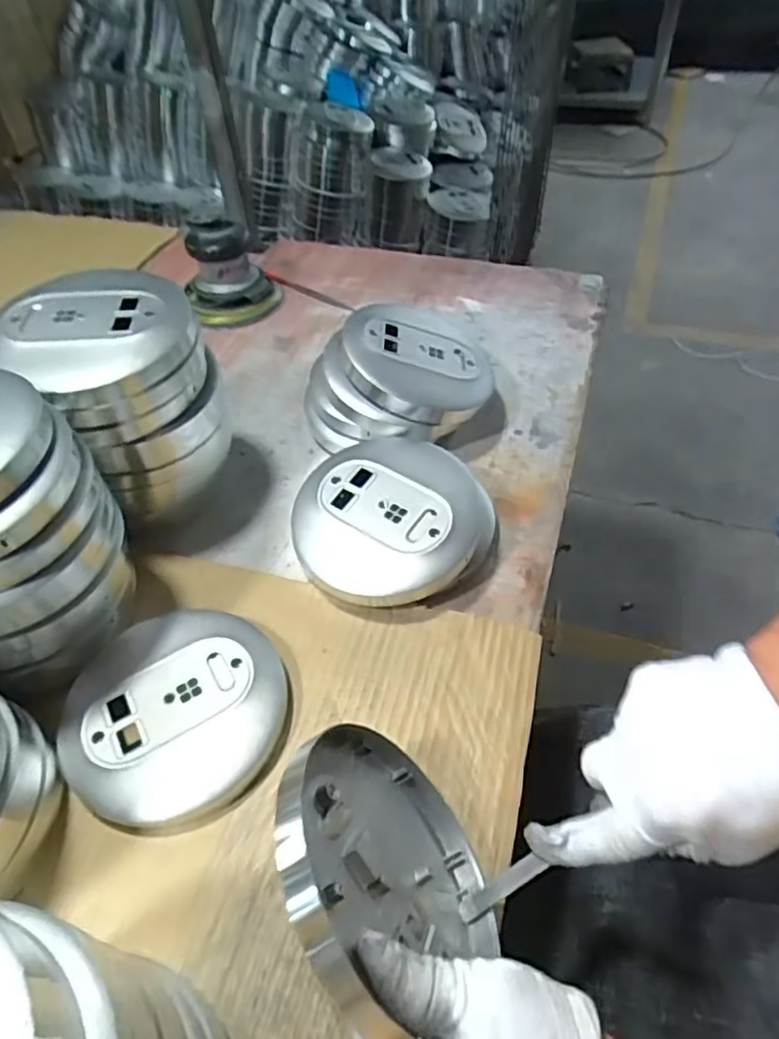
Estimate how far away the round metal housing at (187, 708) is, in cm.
39.3
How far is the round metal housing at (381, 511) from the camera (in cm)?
46.8
